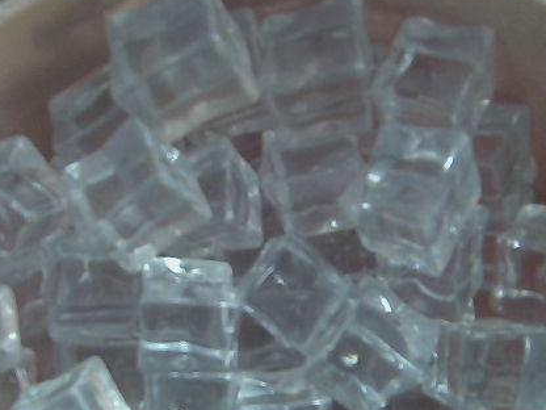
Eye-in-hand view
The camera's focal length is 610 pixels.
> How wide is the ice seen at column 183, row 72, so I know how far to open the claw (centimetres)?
2.9cm
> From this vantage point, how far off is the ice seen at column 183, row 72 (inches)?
4.8in
